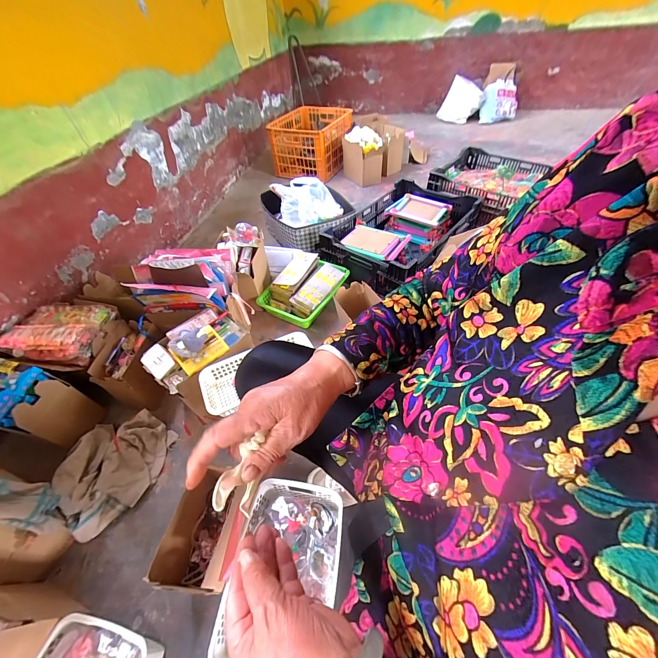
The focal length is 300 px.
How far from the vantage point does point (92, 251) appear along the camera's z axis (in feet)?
3.63

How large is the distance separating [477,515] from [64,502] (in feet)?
2.97

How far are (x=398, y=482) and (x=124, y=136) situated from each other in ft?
5.50

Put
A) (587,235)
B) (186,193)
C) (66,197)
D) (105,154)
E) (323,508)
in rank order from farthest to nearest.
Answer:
(186,193), (105,154), (66,197), (323,508), (587,235)

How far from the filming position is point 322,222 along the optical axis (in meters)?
1.25

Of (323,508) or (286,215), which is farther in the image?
(286,215)

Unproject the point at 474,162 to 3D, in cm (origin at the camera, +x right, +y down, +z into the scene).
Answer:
(75.9, -86.8, 153.9)

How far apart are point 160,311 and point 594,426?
95.3 centimetres

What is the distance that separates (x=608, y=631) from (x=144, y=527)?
882mm

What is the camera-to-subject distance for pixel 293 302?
107.2cm

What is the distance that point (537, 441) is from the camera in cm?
16.0

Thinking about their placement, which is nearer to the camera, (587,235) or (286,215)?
(587,235)

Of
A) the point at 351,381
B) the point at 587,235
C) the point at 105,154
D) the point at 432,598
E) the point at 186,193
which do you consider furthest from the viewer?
the point at 186,193

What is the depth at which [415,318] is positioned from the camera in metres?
0.34

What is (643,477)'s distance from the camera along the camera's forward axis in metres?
0.12

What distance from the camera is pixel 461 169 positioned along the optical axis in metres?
1.54

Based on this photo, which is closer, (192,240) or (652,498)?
(652,498)

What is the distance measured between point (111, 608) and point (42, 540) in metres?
0.20

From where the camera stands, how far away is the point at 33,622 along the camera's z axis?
488mm

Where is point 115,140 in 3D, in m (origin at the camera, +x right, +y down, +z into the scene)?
(-0.874, -0.773, 1.210)

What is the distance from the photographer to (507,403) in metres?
0.19

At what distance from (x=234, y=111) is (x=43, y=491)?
2.54m

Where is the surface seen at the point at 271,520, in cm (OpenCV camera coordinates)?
(-12.2, 40.7, 63.0)
